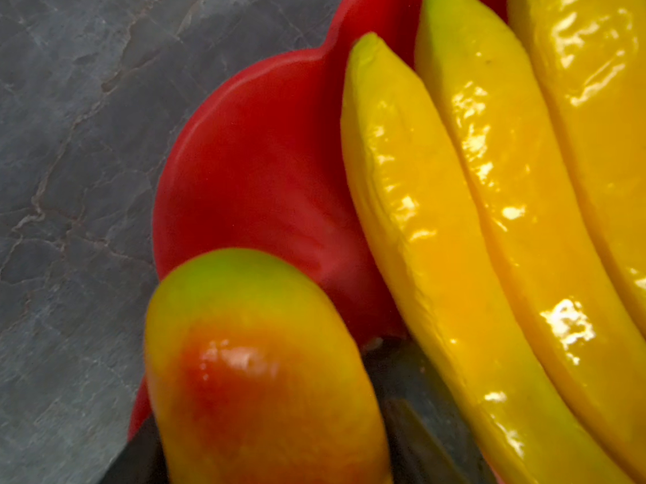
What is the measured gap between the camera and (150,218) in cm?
15.4

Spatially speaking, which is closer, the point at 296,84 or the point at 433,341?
the point at 296,84

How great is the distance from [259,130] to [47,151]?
0.099m

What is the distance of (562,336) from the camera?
14.8cm

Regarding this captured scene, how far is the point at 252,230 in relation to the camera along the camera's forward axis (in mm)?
132

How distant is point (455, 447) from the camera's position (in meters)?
0.131

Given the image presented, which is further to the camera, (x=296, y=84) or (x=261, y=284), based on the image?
(x=296, y=84)

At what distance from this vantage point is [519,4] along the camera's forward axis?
0.367ft

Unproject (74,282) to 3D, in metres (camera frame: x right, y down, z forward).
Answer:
(-0.103, 0.016, 0.149)

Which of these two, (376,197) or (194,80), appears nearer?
(376,197)

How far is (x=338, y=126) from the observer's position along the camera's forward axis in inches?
5.04

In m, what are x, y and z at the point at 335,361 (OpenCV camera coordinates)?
(0.002, 0.021, 0.078)

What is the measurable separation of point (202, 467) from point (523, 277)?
117mm

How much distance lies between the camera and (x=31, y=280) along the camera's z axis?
0.480 ft

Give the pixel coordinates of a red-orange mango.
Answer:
(253,374)

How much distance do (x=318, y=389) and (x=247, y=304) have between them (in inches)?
0.77

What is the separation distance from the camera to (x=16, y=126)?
5.59 inches

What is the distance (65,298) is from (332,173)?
119 millimetres
